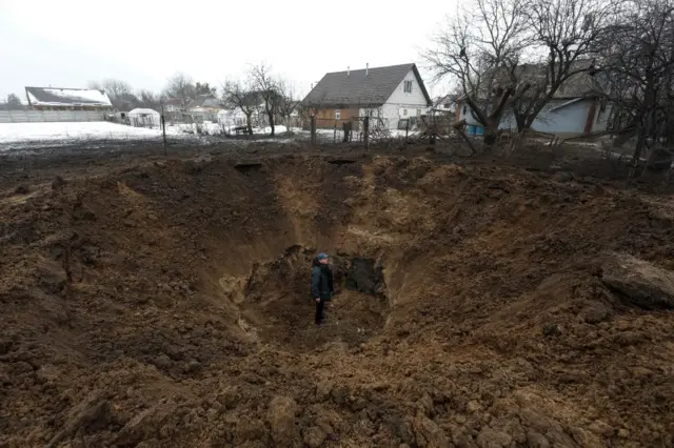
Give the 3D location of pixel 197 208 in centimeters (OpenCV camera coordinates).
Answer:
(-349, -38, 885)

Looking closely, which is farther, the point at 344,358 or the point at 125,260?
the point at 125,260

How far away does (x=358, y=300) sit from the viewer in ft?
29.0

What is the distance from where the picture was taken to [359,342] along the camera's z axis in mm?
6805

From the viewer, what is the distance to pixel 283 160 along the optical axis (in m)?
11.5

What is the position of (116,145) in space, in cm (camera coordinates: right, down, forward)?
(-1189, -423, 1905)

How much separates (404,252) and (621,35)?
938cm

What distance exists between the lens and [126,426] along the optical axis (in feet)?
8.78

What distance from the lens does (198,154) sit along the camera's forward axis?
573 inches

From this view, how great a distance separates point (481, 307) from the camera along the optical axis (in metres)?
5.48

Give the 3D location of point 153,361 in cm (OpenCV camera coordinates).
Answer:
(-209, 156, 401)

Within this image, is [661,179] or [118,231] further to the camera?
[661,179]

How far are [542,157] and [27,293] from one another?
14.7m

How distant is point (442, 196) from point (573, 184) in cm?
298

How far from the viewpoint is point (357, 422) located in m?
2.92

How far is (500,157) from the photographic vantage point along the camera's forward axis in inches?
502

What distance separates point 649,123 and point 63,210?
14.7m

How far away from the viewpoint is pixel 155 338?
4.53 m

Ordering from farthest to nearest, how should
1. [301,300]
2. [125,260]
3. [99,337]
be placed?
[301,300] → [125,260] → [99,337]

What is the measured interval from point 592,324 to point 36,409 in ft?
17.7

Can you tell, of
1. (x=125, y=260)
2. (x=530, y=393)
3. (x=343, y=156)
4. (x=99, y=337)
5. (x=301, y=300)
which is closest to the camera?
(x=530, y=393)

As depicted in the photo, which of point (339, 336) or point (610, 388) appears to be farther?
point (339, 336)

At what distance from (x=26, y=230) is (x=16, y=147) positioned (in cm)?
1680
